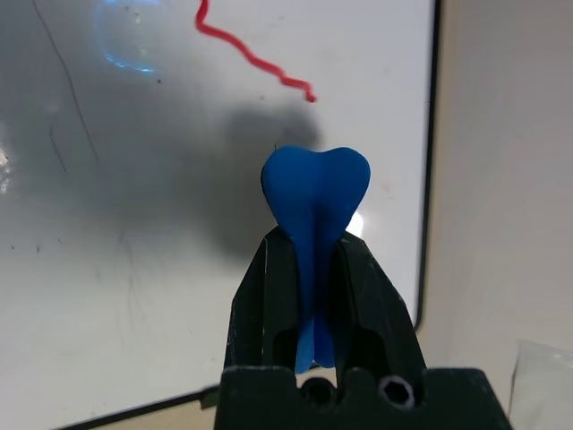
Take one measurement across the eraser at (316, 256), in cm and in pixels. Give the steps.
Real size: about 6.5 cm
Edges: (316, 151), (316, 362)
Size in the image = 362 - 151 = 211 px
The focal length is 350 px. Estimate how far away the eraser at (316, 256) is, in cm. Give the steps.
Depth = focal length * real size / size in the image = 350 * 6.5 / 211 = 10.8 cm
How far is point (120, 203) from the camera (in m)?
0.126
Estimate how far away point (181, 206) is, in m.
0.131
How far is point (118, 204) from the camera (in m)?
0.126
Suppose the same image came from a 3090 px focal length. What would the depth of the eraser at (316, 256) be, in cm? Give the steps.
Depth = focal length * real size / size in the image = 3090 * 6.5 / 211 = 95.2 cm
